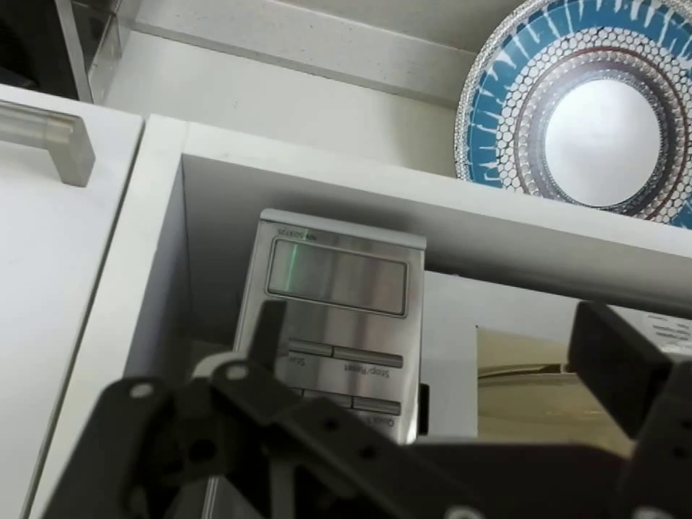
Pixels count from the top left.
Q: Who's closer to the camera, the control panel @ (345,328) or the point at (198,295)?
A: control panel @ (345,328)
Q: Check whether the distance from the camera to the point at (151,89) is below 400 mm.
A: No
Q: Is the point at (279,99) less than 370 mm out from the lens?
A: No
Q: does the wall-cupboard niche @ (237,189) sit further than 500 mm away from the lens
A: No
